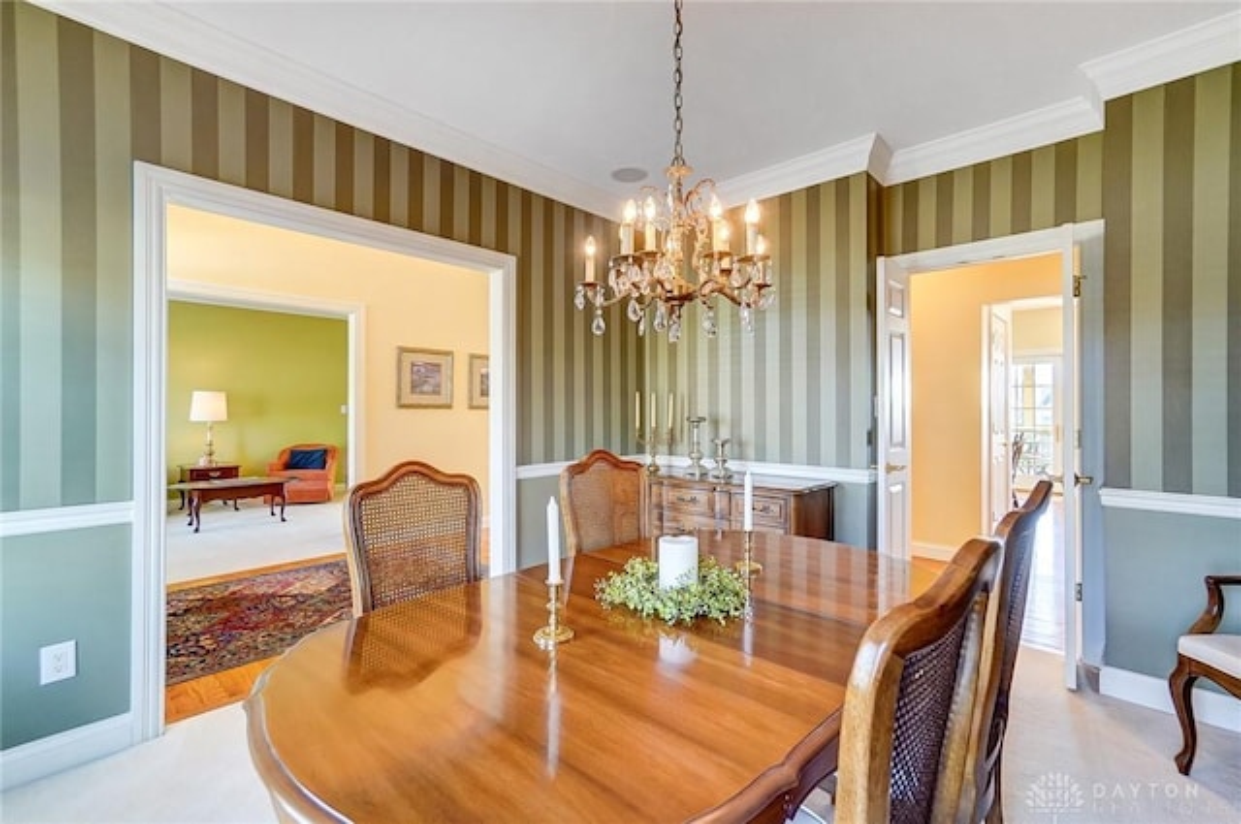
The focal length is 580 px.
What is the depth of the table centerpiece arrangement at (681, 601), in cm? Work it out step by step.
Edges: (594, 589), (747, 594)
Physical span ≈ 39.9 cm
Apparent span = √((747 - 594)² + (594 - 589)²) = 153 px
Depth = focal length · physical span / apparent span = 580 · 39.9 / 153 = 151.3 cm
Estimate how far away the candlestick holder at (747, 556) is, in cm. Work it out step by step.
Edges: (744, 528), (755, 575)
Physical span ≈ 15.3 cm
Apparent span = √((755 - 744)² + (575 - 528)²) = 48 px
Depth = focal length · physical span / apparent span = 580 · 15.3 / 48 = 184.9 cm
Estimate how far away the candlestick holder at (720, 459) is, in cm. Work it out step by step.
Edges: (721, 438), (721, 481)
Physical span ≈ 28.3 cm
Apparent span = 481 - 438 = 43 px
Depth = focal length · physical span / apparent span = 580 · 28.3 / 43 = 381.7 cm
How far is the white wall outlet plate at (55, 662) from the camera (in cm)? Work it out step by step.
Edges: (57, 642), (57, 682)
Physical span ≈ 14.2 cm
Apparent span = 682 - 642 = 40 px
Depth = focal length · physical span / apparent span = 580 · 14.2 / 40 = 205.9 cm
